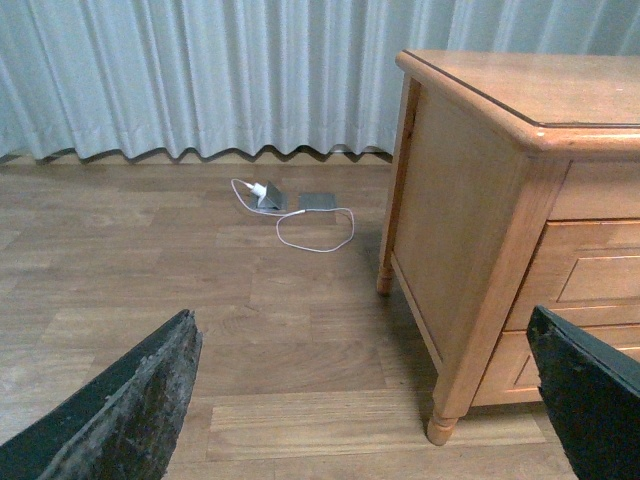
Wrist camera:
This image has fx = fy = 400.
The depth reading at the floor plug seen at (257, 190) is one hundred thirty-four centimetres.
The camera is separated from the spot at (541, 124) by thirty-two centimetres.
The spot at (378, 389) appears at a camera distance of seventy-three centimetres.
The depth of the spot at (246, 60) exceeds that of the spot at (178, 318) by one hundred thirty-one centimetres.
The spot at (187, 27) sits one hundred thirty-one centimetres from the camera.
